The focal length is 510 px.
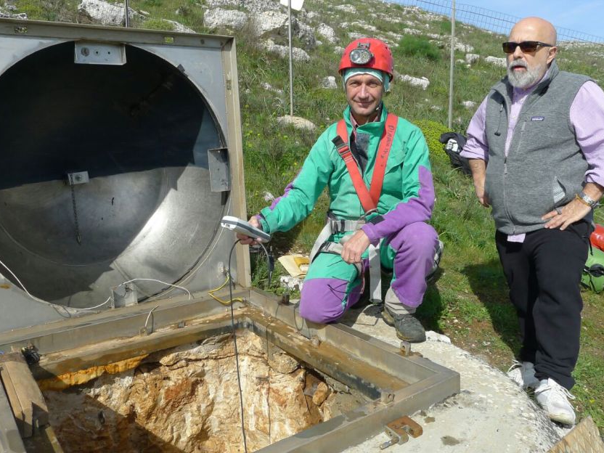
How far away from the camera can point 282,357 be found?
9.57 ft

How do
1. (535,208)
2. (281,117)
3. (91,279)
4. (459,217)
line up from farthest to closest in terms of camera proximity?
(281,117) → (459,217) → (91,279) → (535,208)

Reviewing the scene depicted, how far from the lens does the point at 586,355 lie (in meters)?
3.34

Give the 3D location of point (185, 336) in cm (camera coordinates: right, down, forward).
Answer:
(-65, 62, 285)

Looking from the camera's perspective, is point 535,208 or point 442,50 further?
point 442,50

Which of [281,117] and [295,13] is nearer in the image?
[281,117]

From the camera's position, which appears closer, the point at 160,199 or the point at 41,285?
the point at 41,285

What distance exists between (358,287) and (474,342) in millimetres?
986

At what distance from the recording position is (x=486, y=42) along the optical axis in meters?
19.5

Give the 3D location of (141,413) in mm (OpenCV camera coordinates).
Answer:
(-944, 1097, 2974)

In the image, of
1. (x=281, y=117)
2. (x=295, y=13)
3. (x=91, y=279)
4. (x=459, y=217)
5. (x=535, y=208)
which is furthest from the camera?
(x=295, y=13)

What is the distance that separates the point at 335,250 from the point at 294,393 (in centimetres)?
87

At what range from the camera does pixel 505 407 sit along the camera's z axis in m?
2.14

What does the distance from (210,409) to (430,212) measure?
1.85 m

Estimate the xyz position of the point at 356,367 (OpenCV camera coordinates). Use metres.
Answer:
(0.26, 0.67, 2.44)

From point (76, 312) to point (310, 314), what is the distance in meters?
1.27

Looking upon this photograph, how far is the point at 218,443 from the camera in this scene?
10.9ft

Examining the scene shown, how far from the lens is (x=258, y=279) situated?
368 centimetres

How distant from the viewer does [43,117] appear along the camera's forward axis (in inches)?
119

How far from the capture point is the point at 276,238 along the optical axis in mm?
4371

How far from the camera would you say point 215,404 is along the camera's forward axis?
128 inches

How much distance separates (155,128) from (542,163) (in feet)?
7.48

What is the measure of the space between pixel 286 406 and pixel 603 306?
8.88 feet
